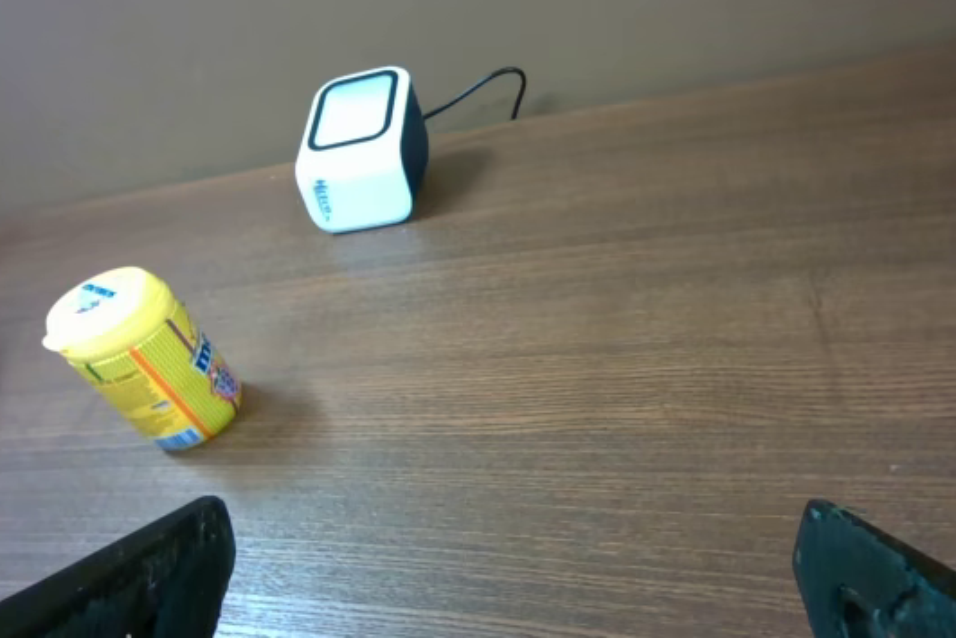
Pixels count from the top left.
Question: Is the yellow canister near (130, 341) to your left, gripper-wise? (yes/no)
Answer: yes

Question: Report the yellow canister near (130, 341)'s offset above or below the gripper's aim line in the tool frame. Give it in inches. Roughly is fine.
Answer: down by 2 inches

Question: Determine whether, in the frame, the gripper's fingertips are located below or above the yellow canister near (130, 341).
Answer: below

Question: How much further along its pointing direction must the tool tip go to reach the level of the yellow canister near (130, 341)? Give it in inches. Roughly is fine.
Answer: 7 inches

